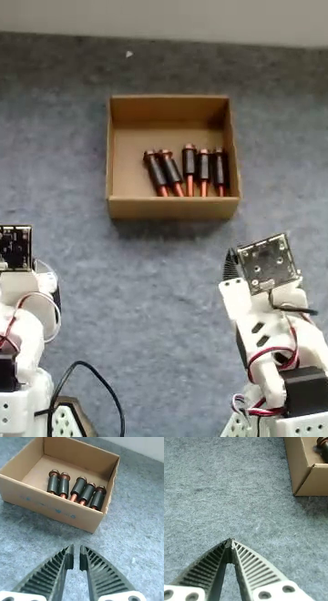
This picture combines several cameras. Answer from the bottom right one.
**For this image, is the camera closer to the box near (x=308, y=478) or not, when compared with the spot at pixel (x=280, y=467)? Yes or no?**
Yes.

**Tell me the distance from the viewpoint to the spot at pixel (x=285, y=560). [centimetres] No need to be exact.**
Approximately 16 centimetres.

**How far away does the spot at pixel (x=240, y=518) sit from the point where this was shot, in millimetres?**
Approximately 182 millimetres.

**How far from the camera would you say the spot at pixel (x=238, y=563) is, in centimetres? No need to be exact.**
Approximately 10 centimetres.

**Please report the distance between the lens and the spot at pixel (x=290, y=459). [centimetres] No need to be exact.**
Approximately 21 centimetres.

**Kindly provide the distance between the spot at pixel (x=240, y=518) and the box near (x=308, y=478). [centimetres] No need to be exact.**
Approximately 9 centimetres.

